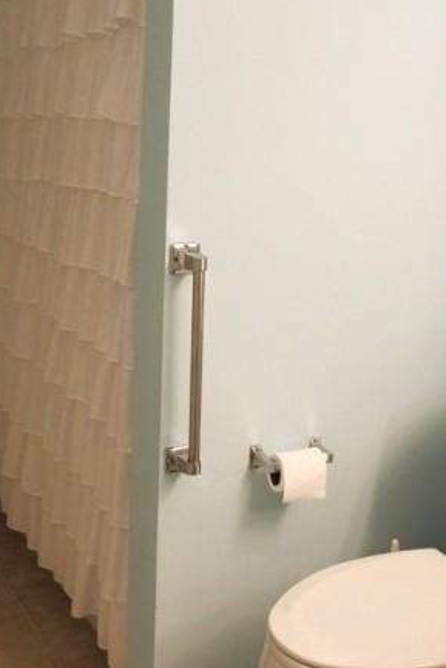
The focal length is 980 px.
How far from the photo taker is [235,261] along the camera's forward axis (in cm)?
195

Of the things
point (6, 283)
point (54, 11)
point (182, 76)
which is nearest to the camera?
point (182, 76)

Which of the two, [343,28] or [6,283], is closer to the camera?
[343,28]

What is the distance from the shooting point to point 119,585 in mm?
2205

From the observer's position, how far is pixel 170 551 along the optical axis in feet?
6.57

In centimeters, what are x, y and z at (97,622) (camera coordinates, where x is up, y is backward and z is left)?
(-68, -233, 29)

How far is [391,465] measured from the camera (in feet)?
7.47

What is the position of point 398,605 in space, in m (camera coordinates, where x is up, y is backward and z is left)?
(-0.49, -1.78, -0.32)

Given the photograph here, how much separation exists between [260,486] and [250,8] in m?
0.98

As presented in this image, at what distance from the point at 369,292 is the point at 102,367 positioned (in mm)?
618

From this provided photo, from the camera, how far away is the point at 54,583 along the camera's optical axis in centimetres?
273

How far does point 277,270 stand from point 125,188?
0.36 metres

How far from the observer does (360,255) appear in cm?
210

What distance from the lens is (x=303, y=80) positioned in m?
1.93

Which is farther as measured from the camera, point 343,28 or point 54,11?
point 54,11

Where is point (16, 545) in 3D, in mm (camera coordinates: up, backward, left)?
(-629, -2956, 616)

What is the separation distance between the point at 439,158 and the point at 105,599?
1.24 meters

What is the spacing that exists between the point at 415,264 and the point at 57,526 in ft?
3.72

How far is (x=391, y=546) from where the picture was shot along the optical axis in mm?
2281

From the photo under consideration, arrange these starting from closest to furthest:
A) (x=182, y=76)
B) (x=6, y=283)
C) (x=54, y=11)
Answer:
1. (x=182, y=76)
2. (x=54, y=11)
3. (x=6, y=283)

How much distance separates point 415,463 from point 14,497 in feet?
3.88

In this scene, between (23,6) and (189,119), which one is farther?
(23,6)

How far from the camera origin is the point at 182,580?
6.68 feet
